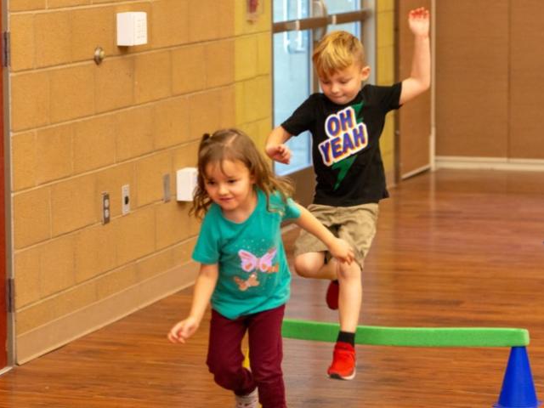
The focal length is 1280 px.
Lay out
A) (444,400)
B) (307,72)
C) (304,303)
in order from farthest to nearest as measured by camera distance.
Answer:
(307,72) > (304,303) > (444,400)

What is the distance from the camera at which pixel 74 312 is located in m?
4.64

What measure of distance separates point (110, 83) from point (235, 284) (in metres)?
1.72

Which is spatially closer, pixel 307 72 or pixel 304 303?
pixel 304 303

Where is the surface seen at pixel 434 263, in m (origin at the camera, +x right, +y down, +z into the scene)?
(0.76, 0.28, 5.92)

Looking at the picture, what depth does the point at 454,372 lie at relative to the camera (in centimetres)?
417

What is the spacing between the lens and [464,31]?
28.9ft

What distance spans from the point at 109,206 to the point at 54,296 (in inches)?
19.4

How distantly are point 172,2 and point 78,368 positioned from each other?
1653mm

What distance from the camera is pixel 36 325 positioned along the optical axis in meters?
4.39

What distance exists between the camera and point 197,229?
5633mm

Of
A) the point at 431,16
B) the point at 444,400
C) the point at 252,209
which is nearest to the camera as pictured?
the point at 252,209

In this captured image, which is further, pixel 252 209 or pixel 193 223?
pixel 193 223

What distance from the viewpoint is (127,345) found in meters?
4.57

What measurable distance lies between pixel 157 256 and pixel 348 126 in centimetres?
165

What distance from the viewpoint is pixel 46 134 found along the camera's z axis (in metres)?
4.36

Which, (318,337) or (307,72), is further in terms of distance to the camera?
(307,72)

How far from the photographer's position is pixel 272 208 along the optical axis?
3.25 m

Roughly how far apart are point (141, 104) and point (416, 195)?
10.6 ft

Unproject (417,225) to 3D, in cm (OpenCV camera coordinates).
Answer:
(79, 12, 690)

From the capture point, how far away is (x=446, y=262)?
5961 mm

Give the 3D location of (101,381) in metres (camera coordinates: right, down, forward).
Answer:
(-0.55, 0.57, 4.13)

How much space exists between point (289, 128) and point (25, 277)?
1083 millimetres
